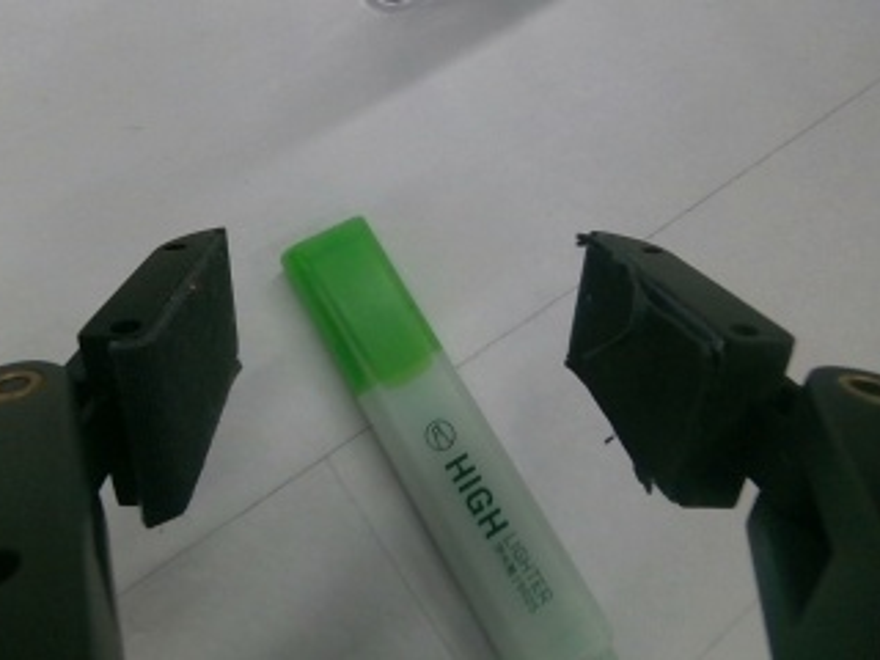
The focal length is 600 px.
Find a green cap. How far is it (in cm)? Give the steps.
Pixel: (375, 331)
Edges: (320, 234), (404, 382)
Span in pixels = √((404 − 320)² + (382 − 234)²) = 170 px
Physical span ≈ 4.1 cm
Depth = focal length × physical span ÷ span in pixels = 600 × 4.1 ÷ 170 = 14.5 cm
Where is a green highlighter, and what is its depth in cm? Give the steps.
Pixel: (496, 543)
Edges: (402, 480), (490, 430)
Span in pixels = √((490 − 402)² + (480 − 430)²) = 101 px
Physical span ≈ 2.4 cm
Depth = focal length × physical span ÷ span in pixels = 600 × 2.4 ÷ 101 = 14.3 cm
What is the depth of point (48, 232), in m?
0.147
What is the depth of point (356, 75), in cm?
17.3
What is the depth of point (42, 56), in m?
0.158
